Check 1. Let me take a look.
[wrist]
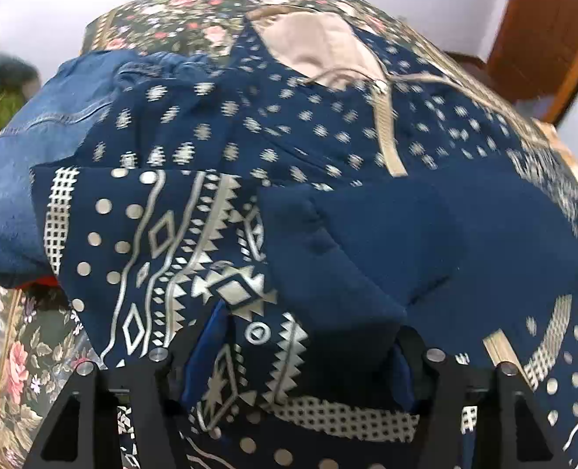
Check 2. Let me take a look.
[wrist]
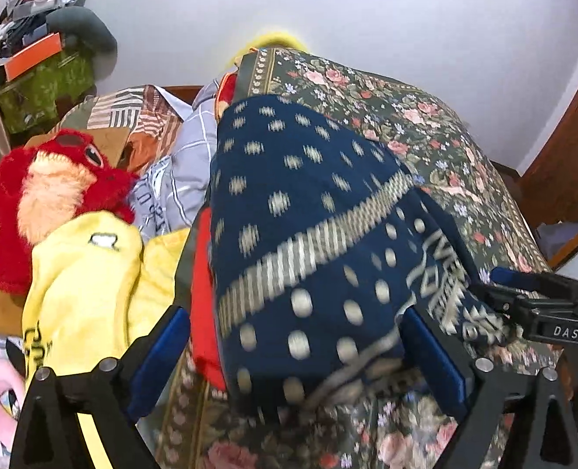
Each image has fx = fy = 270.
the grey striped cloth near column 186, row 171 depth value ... 38cm.
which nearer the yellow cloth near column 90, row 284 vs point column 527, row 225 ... The yellow cloth near column 90, row 284.
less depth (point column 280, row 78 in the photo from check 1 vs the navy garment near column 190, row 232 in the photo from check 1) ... The navy garment near column 190, row 232 in the photo from check 1.
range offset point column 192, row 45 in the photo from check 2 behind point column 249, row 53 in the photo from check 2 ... 57cm.
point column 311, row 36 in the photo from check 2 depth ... 103cm.
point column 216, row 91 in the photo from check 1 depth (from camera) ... 15cm.
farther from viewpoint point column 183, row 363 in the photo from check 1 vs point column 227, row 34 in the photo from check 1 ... Point column 227, row 34 in the photo from check 1.
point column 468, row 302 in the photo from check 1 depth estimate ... 11cm.
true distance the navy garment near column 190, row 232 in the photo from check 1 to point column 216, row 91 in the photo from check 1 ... 9cm.
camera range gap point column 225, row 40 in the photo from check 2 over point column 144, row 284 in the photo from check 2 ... 79cm.
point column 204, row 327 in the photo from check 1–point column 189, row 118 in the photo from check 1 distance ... 11cm.
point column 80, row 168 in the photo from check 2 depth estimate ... 32cm.
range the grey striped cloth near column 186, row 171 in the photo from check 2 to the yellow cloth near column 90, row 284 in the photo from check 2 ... 23cm.
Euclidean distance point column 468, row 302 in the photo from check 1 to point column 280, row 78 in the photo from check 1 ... 24cm.
